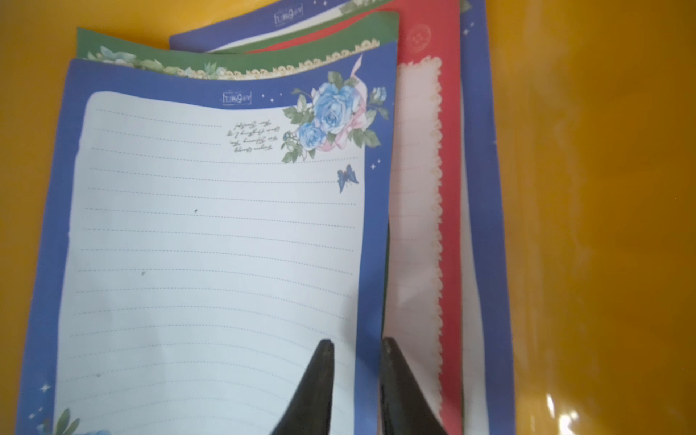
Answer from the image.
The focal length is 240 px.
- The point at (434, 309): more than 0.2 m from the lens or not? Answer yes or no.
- no
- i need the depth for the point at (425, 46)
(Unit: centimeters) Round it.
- 9 cm
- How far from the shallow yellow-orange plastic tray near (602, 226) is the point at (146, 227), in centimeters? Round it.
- 19 cm
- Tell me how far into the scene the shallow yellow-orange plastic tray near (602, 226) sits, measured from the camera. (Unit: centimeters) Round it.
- 8 cm
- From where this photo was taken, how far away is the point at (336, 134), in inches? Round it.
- 4 in
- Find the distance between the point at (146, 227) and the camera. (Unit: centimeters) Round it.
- 13 cm
